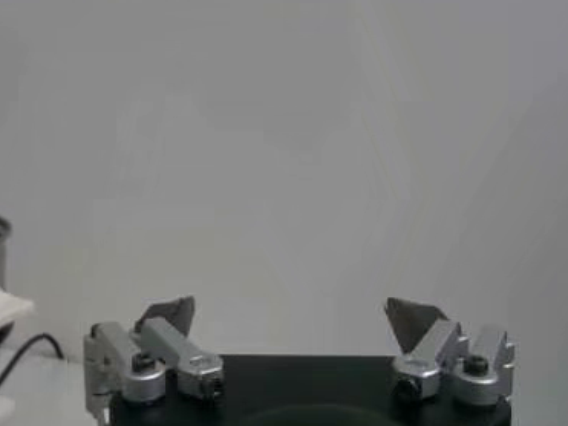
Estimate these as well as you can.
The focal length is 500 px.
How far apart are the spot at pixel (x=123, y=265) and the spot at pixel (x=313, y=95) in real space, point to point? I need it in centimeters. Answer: roughly 31.3 centimeters
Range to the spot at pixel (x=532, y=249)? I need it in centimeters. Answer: roughly 52.5 centimeters
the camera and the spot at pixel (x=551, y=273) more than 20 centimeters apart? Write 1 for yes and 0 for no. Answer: 1
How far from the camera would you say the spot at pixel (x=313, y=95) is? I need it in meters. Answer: roughly 0.550 meters
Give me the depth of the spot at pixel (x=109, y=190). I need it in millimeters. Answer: roughly 616 millimeters
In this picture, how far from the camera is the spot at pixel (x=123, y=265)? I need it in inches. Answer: roughly 24.5 inches
